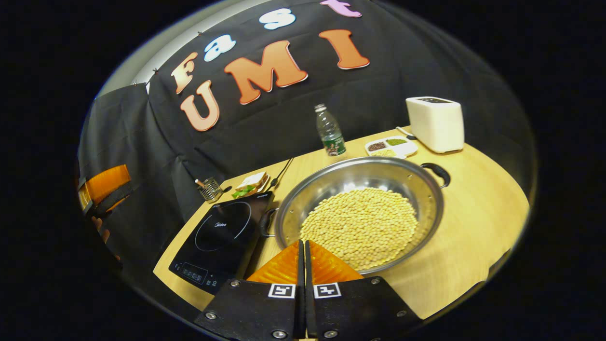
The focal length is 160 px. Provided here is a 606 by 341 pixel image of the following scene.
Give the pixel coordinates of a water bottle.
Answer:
(329, 131)

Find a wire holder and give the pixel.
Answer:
[209, 189]

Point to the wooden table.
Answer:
(474,224)

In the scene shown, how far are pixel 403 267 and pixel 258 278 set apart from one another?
0.190 m

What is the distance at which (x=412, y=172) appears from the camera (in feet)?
0.704

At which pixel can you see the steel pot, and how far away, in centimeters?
(352, 177), 31.9 centimeters

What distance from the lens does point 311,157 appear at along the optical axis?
0.627m

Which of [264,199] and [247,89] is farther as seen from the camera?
[247,89]

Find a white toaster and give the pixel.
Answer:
[435,123]

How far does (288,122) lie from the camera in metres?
0.692

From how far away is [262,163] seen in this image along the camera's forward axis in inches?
32.60

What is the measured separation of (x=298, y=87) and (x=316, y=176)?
0.515 meters

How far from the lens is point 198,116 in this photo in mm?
684

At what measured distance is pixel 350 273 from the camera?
0.253 feet

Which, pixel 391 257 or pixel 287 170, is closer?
pixel 391 257

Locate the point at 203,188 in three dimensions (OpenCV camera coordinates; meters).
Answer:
(-0.428, 0.084, 0.562)

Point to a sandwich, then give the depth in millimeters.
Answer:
(251, 183), 507 millimeters

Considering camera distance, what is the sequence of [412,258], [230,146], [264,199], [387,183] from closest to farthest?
[412,258], [387,183], [264,199], [230,146]

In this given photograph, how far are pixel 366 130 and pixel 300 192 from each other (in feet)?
1.770

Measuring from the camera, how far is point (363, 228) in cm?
21.7

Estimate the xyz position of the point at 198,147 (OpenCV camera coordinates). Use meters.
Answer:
(-0.645, -0.165, 0.789)

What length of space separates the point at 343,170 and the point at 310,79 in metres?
0.523

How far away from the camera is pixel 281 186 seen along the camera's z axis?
0.502m
